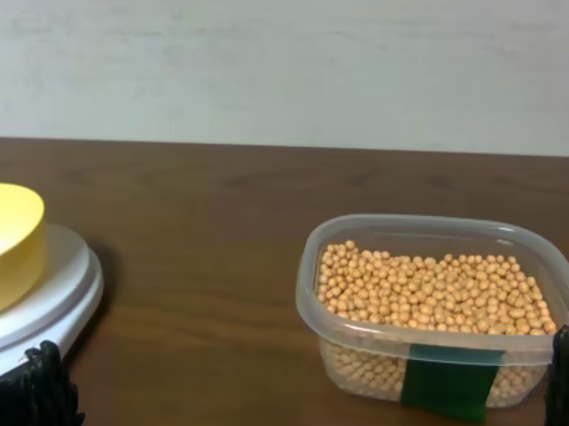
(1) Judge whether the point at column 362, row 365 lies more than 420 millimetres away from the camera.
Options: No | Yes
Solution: No
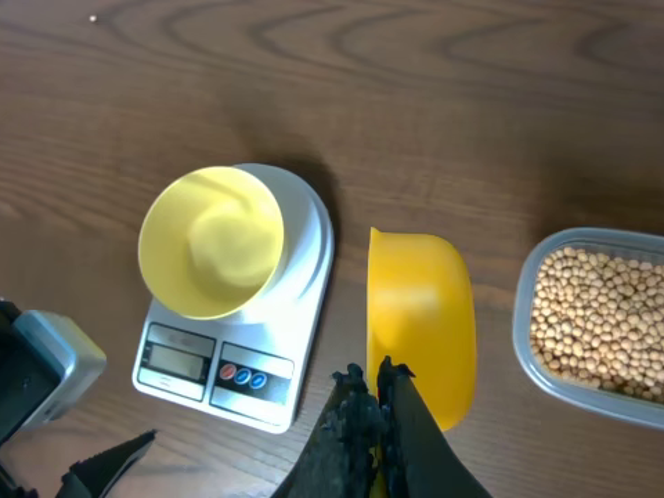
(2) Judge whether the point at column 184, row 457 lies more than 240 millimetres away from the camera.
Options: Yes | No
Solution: Yes
